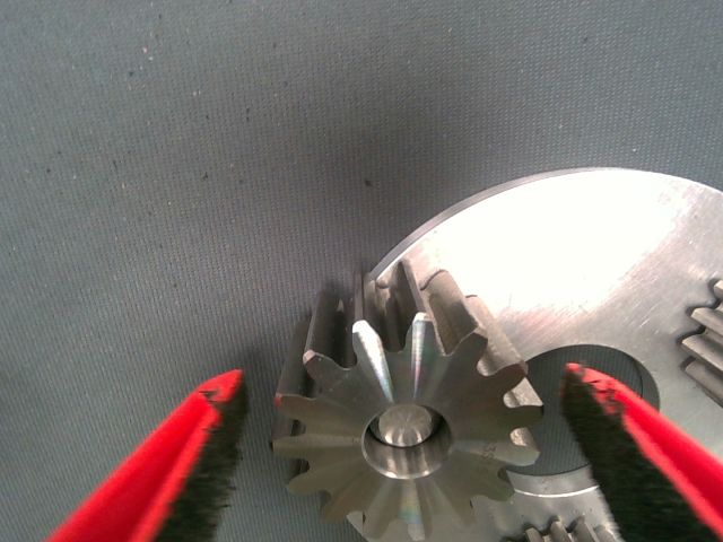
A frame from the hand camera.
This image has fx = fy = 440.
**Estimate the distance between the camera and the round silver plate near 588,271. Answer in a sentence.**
The round silver plate near 588,271 sits about 102 millimetres away.

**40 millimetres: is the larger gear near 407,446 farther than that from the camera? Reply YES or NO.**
YES

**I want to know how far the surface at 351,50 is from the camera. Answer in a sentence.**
It's about 91 millimetres away.

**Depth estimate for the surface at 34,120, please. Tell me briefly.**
93 millimetres or so.

